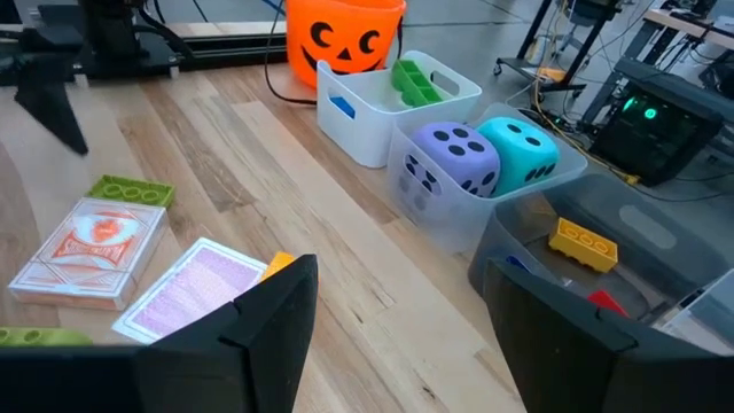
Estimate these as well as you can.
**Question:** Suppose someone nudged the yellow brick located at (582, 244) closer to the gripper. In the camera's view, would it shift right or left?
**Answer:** left

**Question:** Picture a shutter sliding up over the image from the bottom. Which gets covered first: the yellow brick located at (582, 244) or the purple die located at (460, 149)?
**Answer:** the yellow brick

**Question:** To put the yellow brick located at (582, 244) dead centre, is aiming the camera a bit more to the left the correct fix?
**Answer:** no

